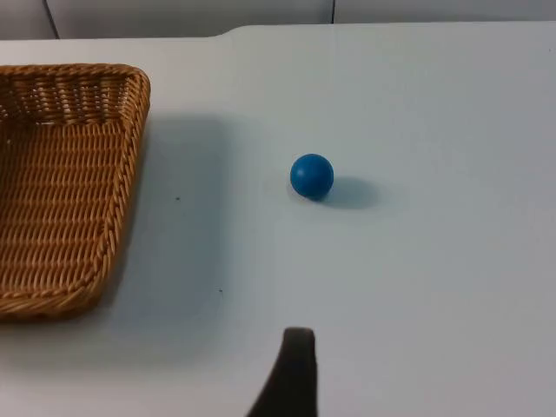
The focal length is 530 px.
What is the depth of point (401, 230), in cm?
49.9
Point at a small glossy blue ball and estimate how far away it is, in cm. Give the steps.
Location: (312, 176)
Edge pixels: (292, 166), (332, 186)
Size in the image = sqrt((332 - 292)**2 + (186 - 166)**2) = 45 px
True size ~ 4.3 cm
Depth = focal length * true size / size in the image = 530 * 4.3 / 45 = 50.6 cm
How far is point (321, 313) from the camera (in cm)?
44.2
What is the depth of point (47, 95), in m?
0.556
